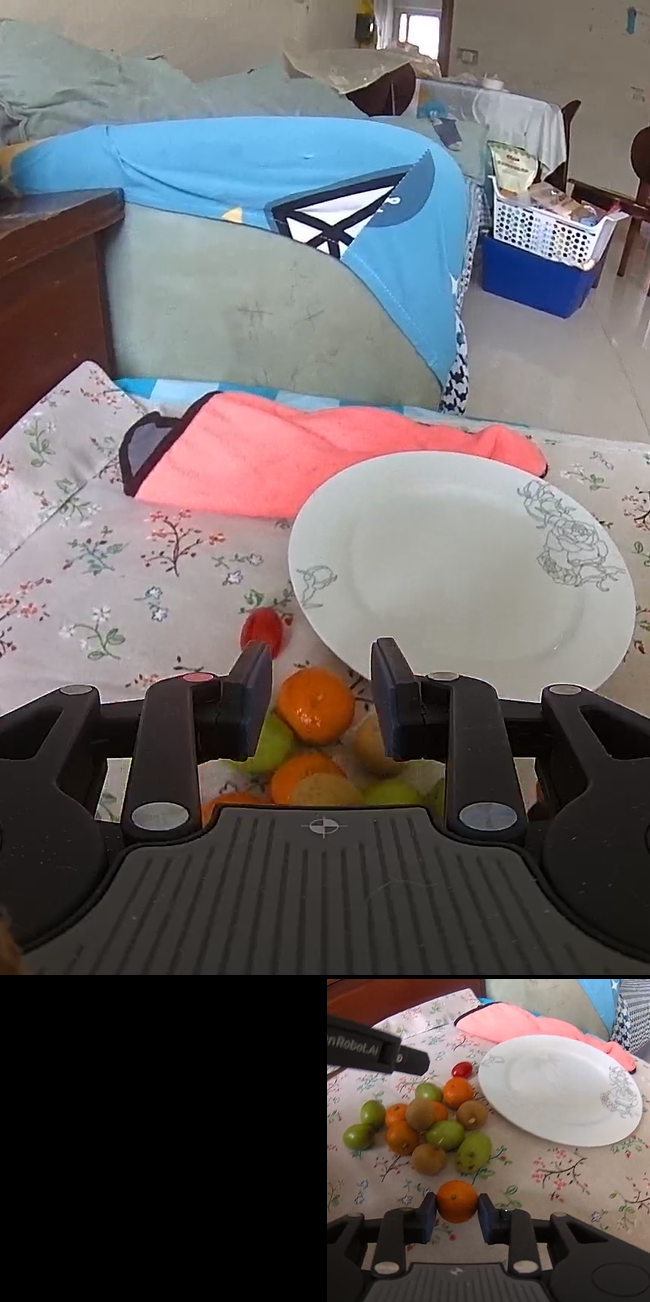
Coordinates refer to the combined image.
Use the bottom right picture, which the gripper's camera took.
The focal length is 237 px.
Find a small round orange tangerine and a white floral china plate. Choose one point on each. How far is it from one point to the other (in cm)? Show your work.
Small round orange tangerine: pixel (457, 1201), depth: about 13.0 cm
White floral china plate: pixel (560, 1095), depth: about 24.4 cm
Gap across the image: about 14.5 cm
Depth gap = 24.4 - 13.0 = 11.4 cm
Distance = sqrt(gap across the image^2 + depth gap^2) = sqrt(14.5^2 + 11.4^2) = 18.4 cm
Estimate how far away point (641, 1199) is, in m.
0.160
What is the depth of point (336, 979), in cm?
27.5
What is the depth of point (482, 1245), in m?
0.164
